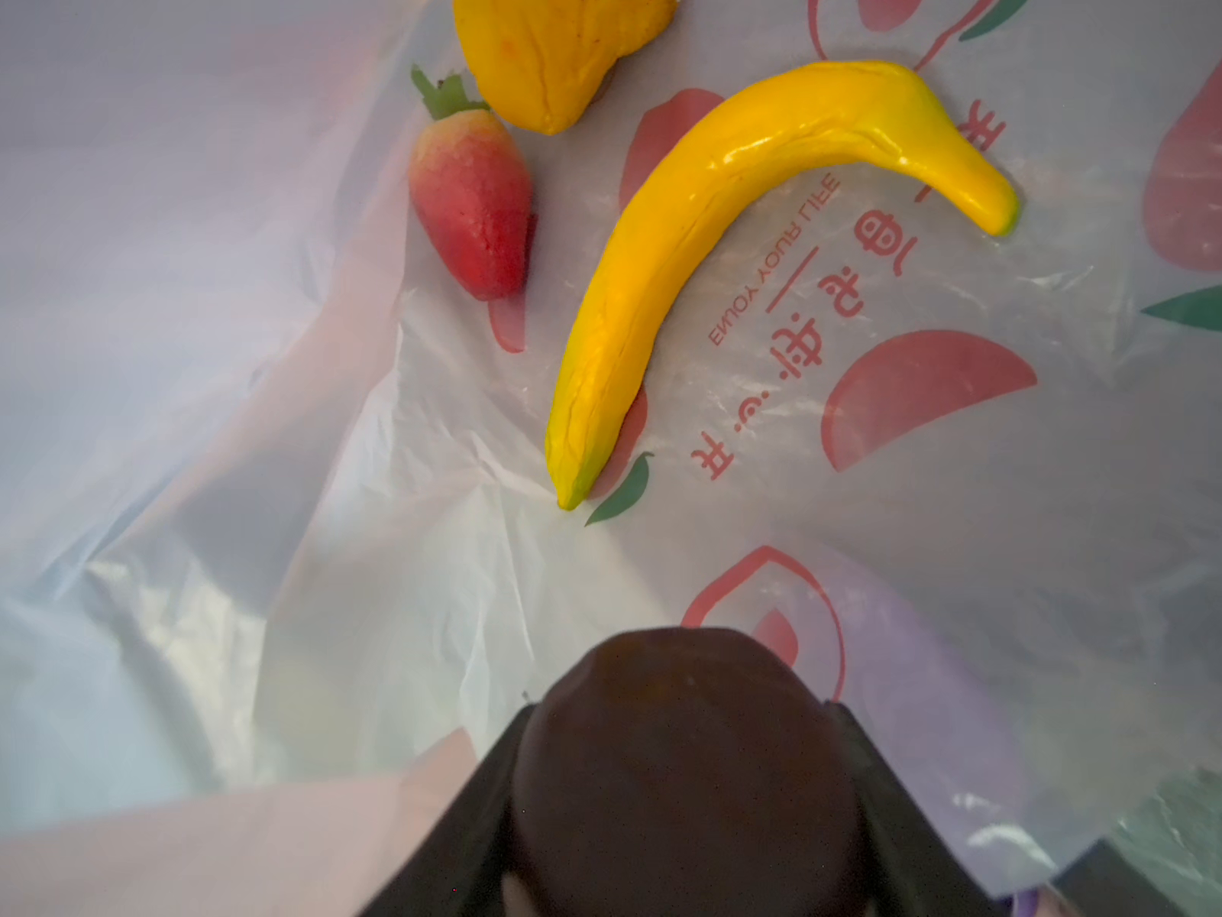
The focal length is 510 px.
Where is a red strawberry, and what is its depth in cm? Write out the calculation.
Position in the image: (469, 179)
Opposite edges: (409, 182), (532, 187)
Size in the image = √((532 − 409)² + (187 − 182)²) = 123 px
True size ≈ 5.2 cm
Depth = focal length × true size / size in the image = 510 × 5.2 / 123 = 21.6 cm
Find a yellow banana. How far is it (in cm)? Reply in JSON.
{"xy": [825, 116], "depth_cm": 15.5}
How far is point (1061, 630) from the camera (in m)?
0.141
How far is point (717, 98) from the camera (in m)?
0.192
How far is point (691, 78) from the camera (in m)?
0.197
